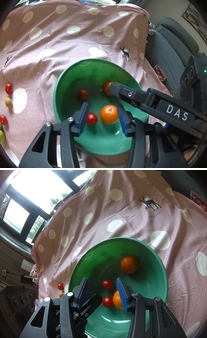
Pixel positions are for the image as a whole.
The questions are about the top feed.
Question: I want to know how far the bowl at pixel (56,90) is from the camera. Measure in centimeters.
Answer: ~10.4 centimeters.

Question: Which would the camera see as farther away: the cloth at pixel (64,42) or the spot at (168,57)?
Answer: The spot at (168,57).

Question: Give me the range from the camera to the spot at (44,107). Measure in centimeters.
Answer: ~12.7 centimeters.

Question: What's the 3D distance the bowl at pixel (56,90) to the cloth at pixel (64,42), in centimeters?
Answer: ~27.1 centimeters.

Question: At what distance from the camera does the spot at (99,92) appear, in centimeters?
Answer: ~22.6 centimeters.

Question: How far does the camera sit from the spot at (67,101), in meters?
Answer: ~0.163 meters.

